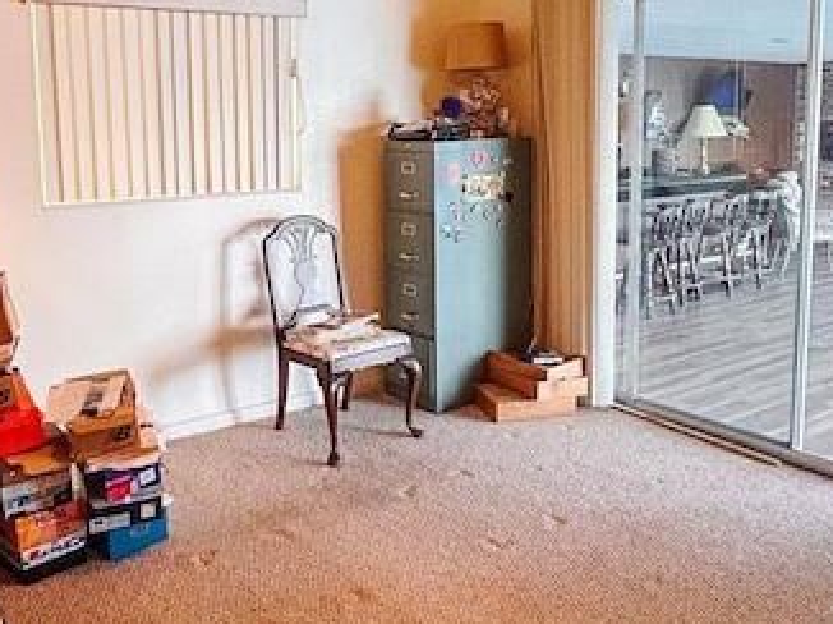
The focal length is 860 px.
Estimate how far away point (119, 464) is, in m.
2.902
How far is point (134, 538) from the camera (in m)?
2.951
